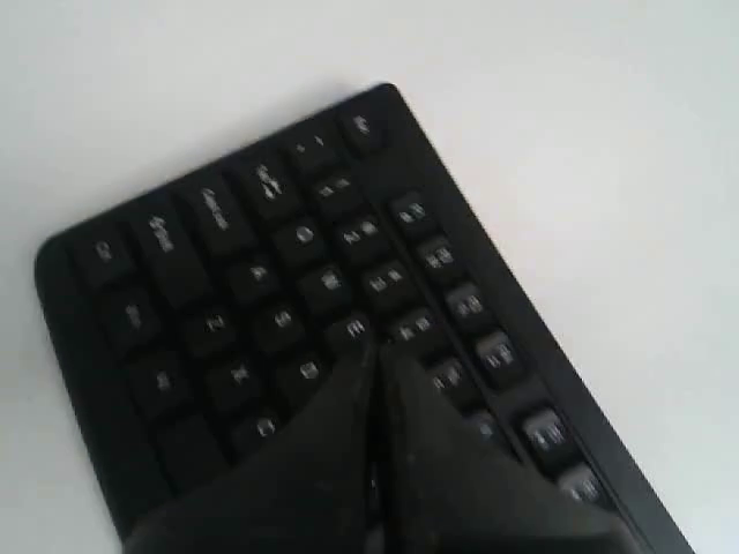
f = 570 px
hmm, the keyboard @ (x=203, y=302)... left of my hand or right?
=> left
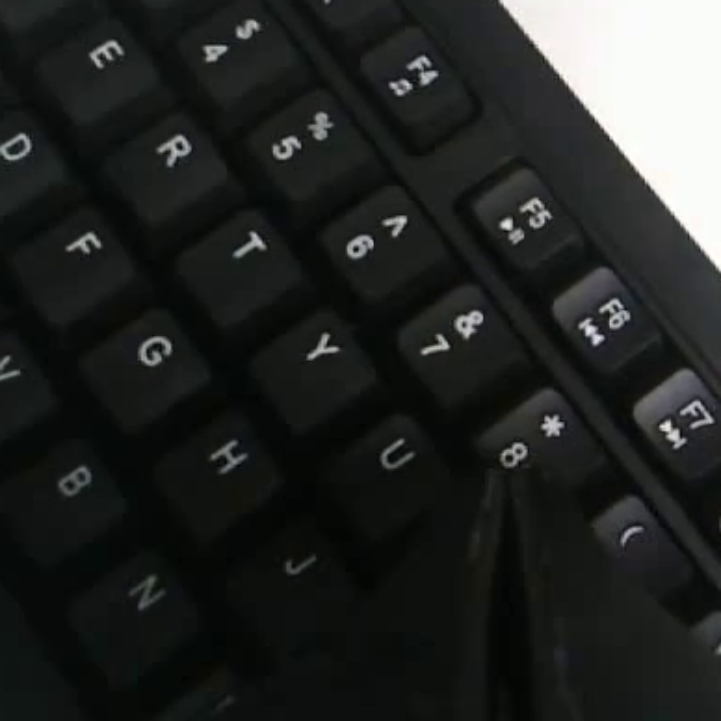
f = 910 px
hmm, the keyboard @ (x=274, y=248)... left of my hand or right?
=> left
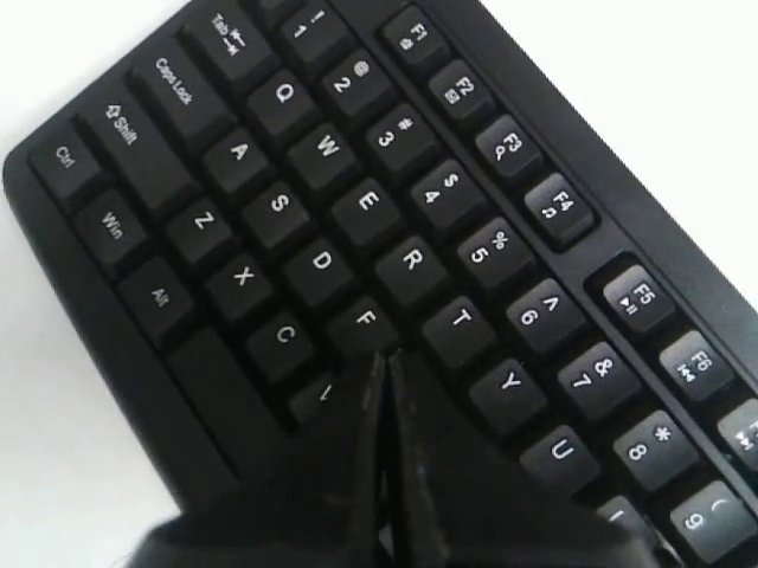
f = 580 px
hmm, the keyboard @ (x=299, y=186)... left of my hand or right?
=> left
